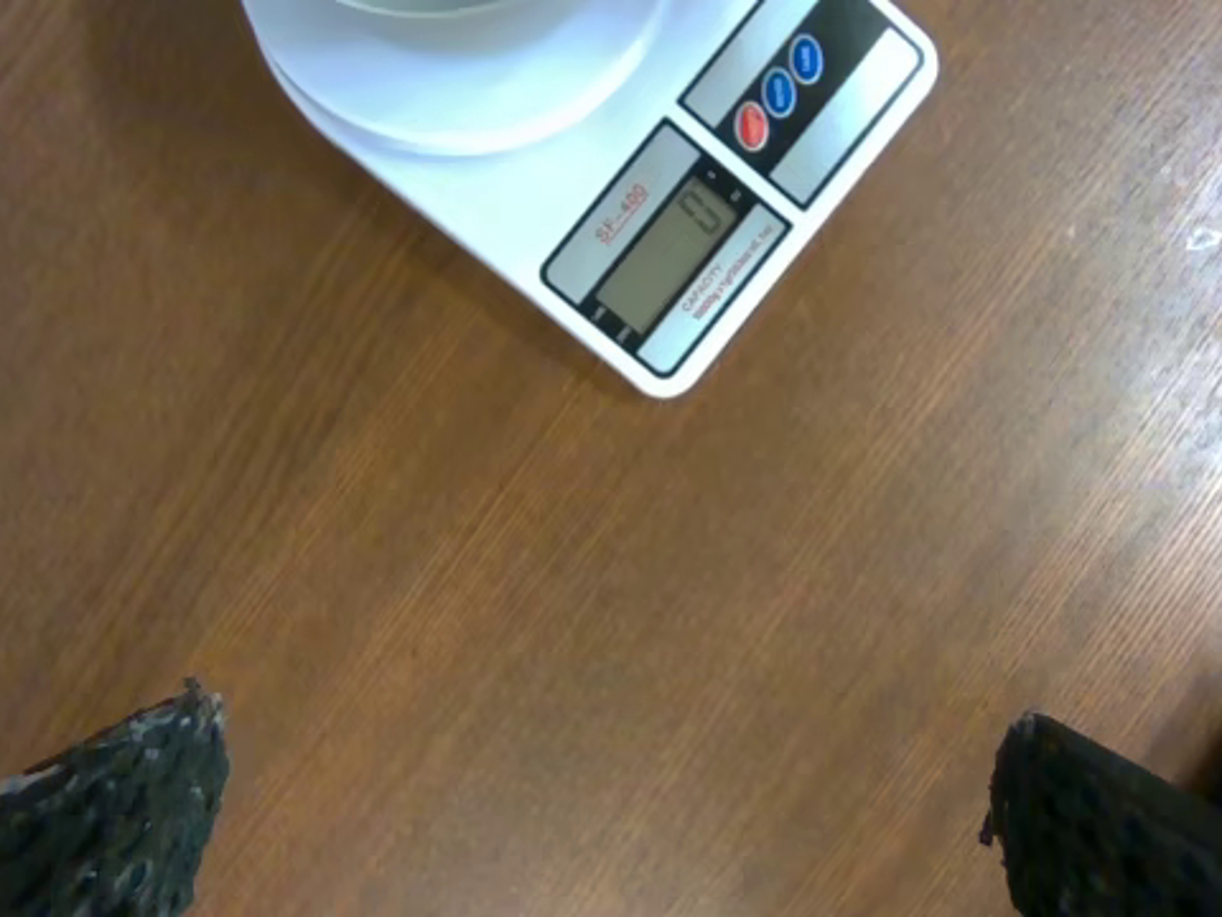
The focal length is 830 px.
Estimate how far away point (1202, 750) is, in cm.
28.2
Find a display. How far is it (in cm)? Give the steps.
Pixel: (686, 233)
Endpoints: (619, 315), (716, 194)
Size in pixels = sqrt((716 - 619)^2 + (315 - 194)^2) = 155 px
True size ≈ 5.2 cm
Depth = focal length * true size / size in pixels = 830 * 5.2 / 155 = 27.8 cm
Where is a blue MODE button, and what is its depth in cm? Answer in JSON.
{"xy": [805, 47], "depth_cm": 27.3}
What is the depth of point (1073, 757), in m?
0.084
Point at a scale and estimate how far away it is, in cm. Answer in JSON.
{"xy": [630, 141], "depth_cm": 27.1}
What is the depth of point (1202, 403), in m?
0.286
